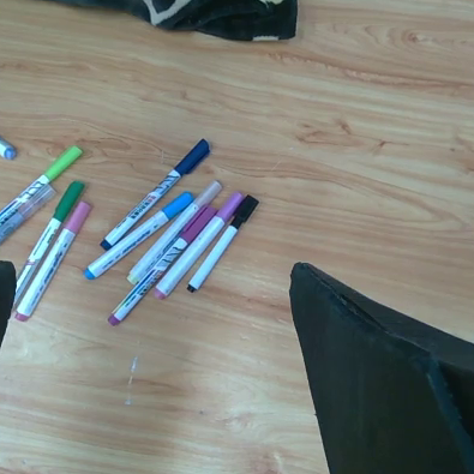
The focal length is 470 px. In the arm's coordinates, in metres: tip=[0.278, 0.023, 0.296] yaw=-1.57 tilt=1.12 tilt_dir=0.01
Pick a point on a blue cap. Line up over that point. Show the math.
Blue cap: at (202, 150)
Going straight down, the gripper lands at: (172, 315)
Offset right in the picture ~ 0.029 m
Offset up in the picture ~ 0.154 m
Picture right, in the arm's axes = (cos(yaw), sin(yaw)) = (cos(-1.57), sin(-1.57)) = (0.001, -1.000)
Picture up, in the arm's axes = (-sin(yaw), cos(yaw)) = (1.000, 0.001)
Move = offset right * picture right + offset up * picture up = 0.029 * (0.001, -1.000) + 0.154 * (1.000, 0.001) = (0.154, -0.029) m
Target = tip + move = (0.278, 0.023) + (0.154, -0.029) = (0.432, -0.006) m
Length of the move = sqrt(0.154**2 + (-0.029)**2) = 0.157 m
Lined up to begin with (within 0.02 m)? 0.157 >= 0.02, so no
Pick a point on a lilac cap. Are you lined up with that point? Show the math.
Lilac cap: at (82, 210)
Going straight down, the gripper lands at: (172, 315)
Offset right in the picture ~ -0.084 m
Offset up in the picture ~ 0.096 m
Picture right, in the arm's axes = (cos(yaw), sin(yaw)) = (cos(-1.57), sin(-1.57)) = (0.001, -1.000)
Picture up, in the arm's axes = (-sin(yaw), cos(yaw)) = (1.000, 0.001)
Move = offset right * picture right + offset up * picture up = -0.084 * (0.001, -1.000) + 0.096 * (1.000, 0.001) = (0.096, 0.084) m
Target = tip + move = (0.278, 0.023) + (0.096, 0.084) = (0.374, 0.107) m
Length of the move = sqrt(0.096**2 + 0.084**2) = 0.128 m
Lined up (within 0.02 m)? 0.128 >= 0.02, so no
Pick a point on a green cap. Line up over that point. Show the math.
Green cap: at (73, 151)
Going straight down, the gripper lands at: (172, 315)
Offset right in the picture ~ -0.095 m
Offset up in the picture ~ 0.154 m
Picture right, in the arm's axes = (cos(yaw), sin(yaw)) = (cos(-1.57), sin(-1.57)) = (0.001, -1.000)
Picture up, in the arm's axes = (-sin(yaw), cos(yaw)) = (1.000, 0.001)
Move = offset right * picture right + offset up * picture up = -0.095 * (0.001, -1.000) + 0.154 * (1.000, 0.001) = (0.154, 0.095) m
Target = tip + move = (0.278, 0.023) + (0.154, 0.095) = (0.432, 0.118) m
Length of the move = sqrt(0.154**2 + 0.095**2) = 0.181 m
Lined up to begin with (within 0.02 m)? 0.181 >= 0.02, so no
